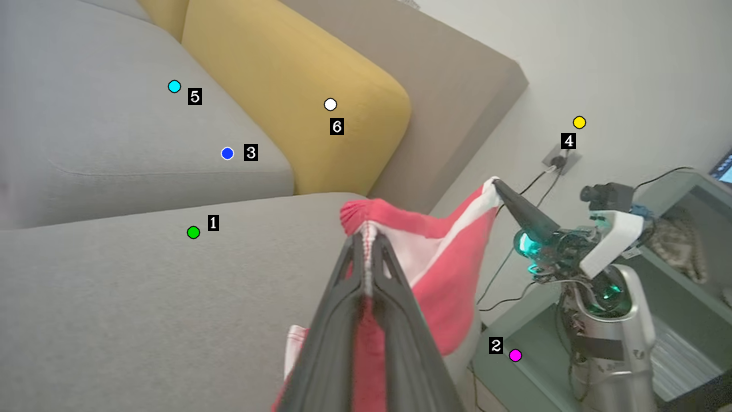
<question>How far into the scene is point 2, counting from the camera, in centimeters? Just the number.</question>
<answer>91.8</answer>
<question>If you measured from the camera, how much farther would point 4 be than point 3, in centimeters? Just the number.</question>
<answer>11.0</answer>
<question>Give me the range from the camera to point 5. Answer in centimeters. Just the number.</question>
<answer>78.6</answer>
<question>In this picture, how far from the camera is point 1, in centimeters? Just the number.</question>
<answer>43.3</answer>
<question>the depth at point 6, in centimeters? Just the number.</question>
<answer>82.3</answer>
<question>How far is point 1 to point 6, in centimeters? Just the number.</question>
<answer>55.5</answer>
